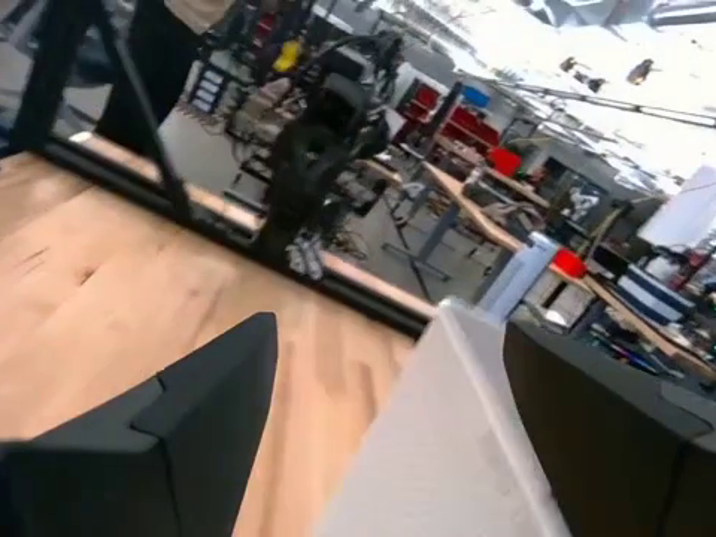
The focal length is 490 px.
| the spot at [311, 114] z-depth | 51.3 cm |
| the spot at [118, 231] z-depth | 59.3 cm |
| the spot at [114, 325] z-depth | 44.7 cm |
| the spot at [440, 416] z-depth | 27.9 cm |
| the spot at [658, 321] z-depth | 298.4 cm |
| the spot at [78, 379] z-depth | 37.5 cm |
